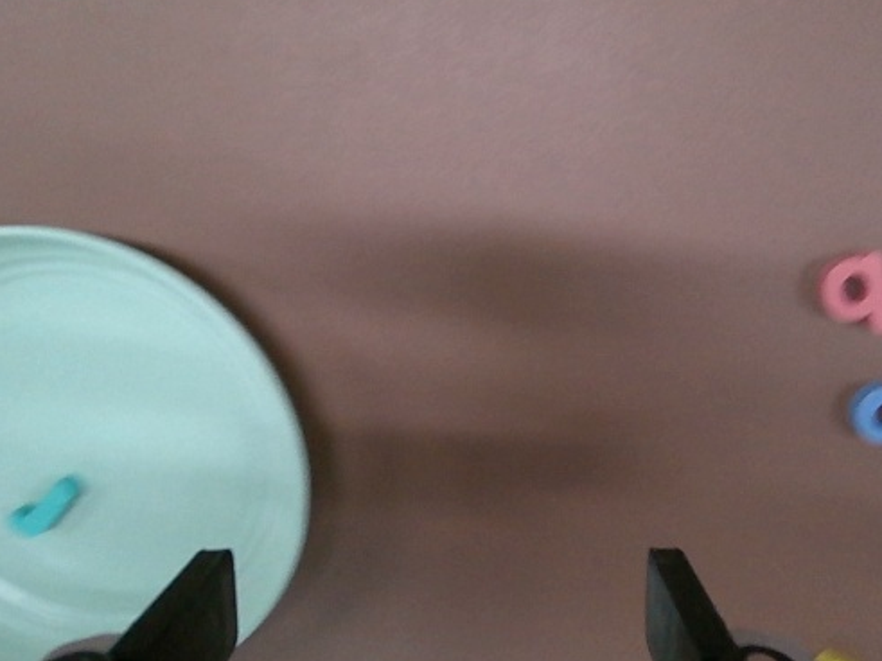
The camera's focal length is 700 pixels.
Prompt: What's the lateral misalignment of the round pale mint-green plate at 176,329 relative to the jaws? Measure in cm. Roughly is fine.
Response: left: 11

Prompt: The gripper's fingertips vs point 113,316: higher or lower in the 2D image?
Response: lower

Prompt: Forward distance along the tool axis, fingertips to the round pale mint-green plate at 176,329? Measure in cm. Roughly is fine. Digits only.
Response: 11

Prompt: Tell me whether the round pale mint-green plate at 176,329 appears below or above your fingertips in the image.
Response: above

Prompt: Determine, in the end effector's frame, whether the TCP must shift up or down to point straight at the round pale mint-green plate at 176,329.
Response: up

